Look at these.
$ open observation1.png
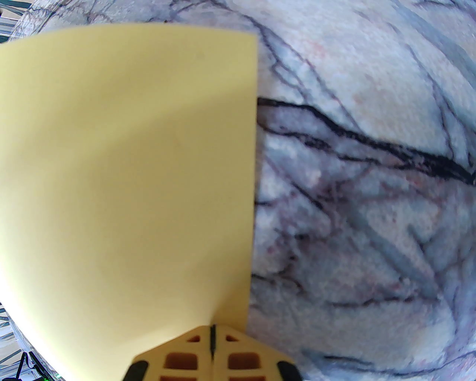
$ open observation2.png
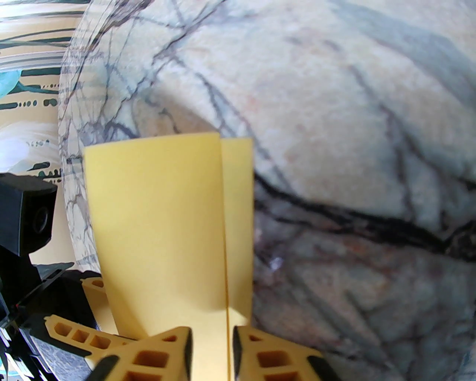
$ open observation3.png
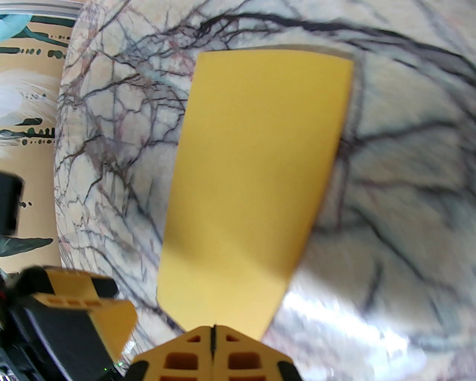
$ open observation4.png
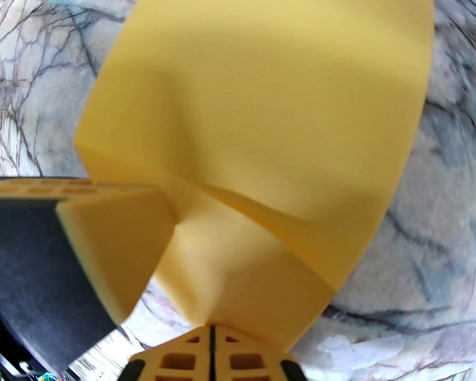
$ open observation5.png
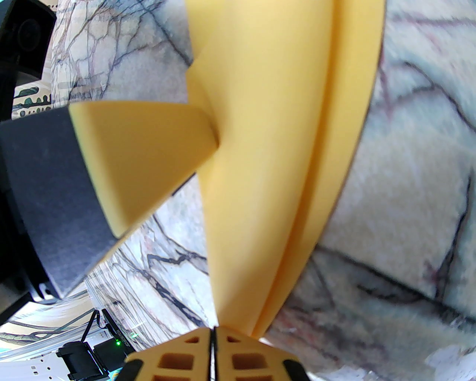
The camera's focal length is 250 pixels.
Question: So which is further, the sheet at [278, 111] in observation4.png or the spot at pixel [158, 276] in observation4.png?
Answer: spot at pixel [158, 276] in observation4.png

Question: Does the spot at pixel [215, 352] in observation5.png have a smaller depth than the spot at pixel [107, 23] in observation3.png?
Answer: Yes

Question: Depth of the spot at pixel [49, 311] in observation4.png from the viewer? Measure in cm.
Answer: 4.4

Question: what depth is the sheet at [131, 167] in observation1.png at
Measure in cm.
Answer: 8.1

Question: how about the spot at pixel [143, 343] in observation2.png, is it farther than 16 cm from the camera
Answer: No

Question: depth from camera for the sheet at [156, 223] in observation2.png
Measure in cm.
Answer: 9.8

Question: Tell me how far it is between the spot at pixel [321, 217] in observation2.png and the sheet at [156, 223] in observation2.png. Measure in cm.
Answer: 6.3

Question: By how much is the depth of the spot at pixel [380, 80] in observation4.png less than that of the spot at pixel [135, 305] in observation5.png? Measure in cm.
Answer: 18.1

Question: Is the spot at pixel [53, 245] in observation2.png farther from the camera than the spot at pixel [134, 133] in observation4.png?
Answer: Yes

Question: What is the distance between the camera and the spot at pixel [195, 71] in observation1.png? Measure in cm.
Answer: 7.5

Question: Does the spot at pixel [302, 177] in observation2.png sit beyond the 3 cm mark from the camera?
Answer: Yes

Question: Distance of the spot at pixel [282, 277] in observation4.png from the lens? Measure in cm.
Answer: 7.1

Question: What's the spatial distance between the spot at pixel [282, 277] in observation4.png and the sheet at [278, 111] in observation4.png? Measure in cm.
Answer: 4.8

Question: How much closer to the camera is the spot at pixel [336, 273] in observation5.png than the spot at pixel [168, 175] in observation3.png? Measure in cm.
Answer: 11.0

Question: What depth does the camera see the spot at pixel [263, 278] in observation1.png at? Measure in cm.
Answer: 8.2

